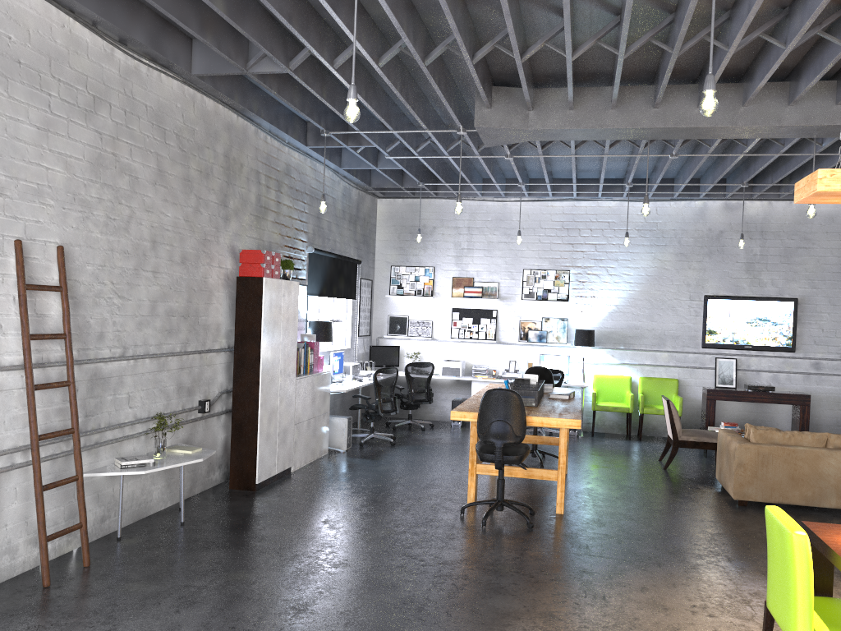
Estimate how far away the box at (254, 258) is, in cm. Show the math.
Opposite edges: (239, 256), (272, 257)
True size ≈ 32.2 cm
Apparent size = sqrt((272 - 239)^2 + (257 - 256)^2) = 33 px
Focal length ≈ 730 px
Distance = focal length * true size / apparent size = 730 * 32.2 / 33 = 712.3 cm
